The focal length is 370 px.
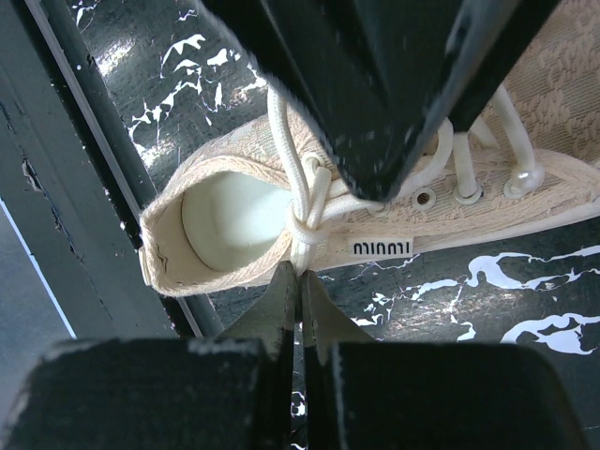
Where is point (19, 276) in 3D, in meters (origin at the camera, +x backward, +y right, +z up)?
(-0.341, -0.267, -0.044)

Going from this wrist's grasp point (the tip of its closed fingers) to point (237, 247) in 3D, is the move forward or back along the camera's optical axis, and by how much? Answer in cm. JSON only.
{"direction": "forward", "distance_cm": 3.5}

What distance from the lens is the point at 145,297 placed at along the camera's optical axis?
0.284 meters

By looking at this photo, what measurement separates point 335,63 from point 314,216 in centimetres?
6.1

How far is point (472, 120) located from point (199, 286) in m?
0.120

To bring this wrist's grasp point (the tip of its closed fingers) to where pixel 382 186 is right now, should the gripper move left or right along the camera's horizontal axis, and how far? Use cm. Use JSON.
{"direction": "right", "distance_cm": 2.1}

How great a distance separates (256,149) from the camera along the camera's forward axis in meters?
0.132

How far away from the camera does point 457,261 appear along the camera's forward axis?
188 millimetres

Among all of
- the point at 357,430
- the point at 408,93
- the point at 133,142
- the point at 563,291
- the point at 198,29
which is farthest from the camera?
the point at 133,142

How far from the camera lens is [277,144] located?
0.110 meters

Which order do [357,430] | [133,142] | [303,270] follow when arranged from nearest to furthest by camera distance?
1. [357,430]
2. [303,270]
3. [133,142]

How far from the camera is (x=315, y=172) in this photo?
12.6cm

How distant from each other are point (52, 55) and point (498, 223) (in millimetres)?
307

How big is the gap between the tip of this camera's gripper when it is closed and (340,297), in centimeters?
7.9

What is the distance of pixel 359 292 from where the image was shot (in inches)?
8.48

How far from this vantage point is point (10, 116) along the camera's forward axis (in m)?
0.285

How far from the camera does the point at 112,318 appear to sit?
305 millimetres

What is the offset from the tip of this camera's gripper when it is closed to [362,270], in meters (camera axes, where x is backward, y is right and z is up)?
(-0.061, 0.035, -0.004)

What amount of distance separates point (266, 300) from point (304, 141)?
0.056 metres

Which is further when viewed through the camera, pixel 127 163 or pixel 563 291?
pixel 127 163

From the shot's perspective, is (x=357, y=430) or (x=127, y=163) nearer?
(x=357, y=430)

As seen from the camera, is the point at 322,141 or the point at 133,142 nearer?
the point at 322,141

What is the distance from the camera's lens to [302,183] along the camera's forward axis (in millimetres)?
116

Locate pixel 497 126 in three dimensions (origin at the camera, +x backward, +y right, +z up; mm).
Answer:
(-117, 62, 33)

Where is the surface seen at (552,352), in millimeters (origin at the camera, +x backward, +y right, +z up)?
(-183, 125, -62)

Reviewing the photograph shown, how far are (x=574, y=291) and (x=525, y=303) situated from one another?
0.021 m

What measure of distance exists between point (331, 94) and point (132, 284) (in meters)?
0.262
